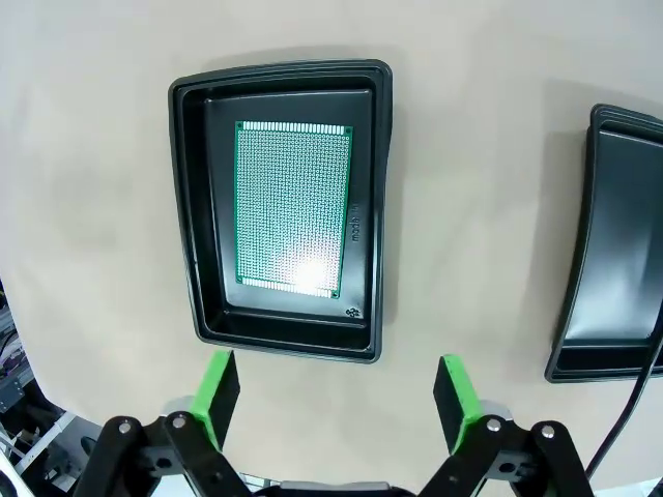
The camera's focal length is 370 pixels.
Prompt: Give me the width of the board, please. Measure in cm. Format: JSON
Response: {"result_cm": 8.0}

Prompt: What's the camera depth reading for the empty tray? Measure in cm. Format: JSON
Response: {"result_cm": 21.4}

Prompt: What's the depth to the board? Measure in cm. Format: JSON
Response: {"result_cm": 24.7}

